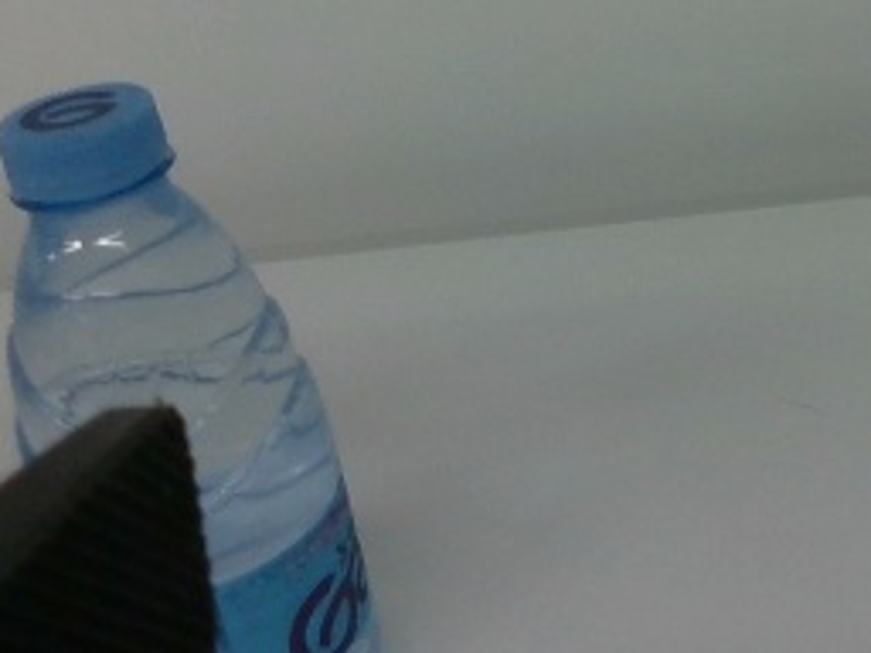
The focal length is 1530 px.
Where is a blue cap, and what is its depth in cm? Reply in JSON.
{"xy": [83, 144], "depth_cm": 32.5}
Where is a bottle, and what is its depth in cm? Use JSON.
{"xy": [144, 311], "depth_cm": 32.5}
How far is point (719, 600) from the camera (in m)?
0.402
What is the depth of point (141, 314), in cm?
32.5
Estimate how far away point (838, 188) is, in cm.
67.9
